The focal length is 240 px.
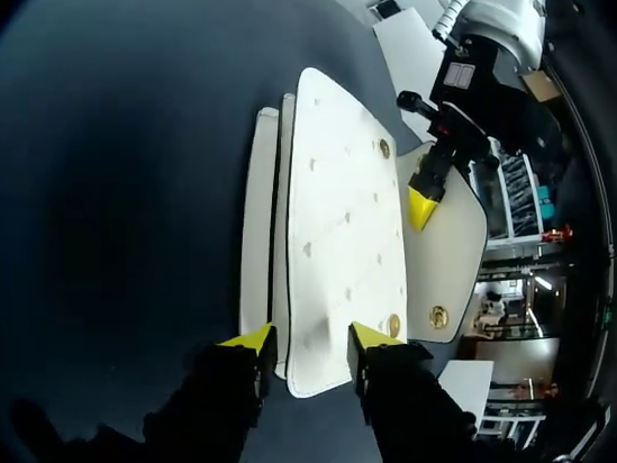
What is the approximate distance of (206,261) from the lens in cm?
13.2

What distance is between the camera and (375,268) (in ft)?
0.503

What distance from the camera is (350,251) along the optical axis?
5.38 inches

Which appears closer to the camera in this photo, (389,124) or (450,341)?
(450,341)

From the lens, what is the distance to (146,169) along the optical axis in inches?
4.32

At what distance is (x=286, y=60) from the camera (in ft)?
0.662

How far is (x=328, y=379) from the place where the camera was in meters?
0.113

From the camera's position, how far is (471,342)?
10.201 ft

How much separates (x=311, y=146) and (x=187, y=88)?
10.2 centimetres

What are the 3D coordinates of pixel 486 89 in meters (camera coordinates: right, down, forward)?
(0.133, -0.109, 0.117)

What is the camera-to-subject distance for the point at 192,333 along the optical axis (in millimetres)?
119

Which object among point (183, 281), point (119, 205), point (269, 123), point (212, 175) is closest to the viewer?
point (119, 205)

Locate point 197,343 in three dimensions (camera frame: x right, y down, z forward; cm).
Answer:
(-6.6, 6.6, 11.9)

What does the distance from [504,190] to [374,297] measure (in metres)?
2.639

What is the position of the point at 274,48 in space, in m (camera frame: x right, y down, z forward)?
(-0.036, -0.190, 0.192)

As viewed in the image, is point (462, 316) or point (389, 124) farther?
point (389, 124)

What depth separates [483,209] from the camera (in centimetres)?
14.8

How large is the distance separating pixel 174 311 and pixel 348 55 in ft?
1.348

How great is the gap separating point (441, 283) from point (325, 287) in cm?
12.4

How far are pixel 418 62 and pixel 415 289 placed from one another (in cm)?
46.9

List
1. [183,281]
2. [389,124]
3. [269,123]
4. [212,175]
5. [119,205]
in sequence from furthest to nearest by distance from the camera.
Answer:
[389,124] > [269,123] > [212,175] > [183,281] > [119,205]

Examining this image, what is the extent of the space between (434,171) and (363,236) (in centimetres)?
9.5

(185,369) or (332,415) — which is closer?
(185,369)
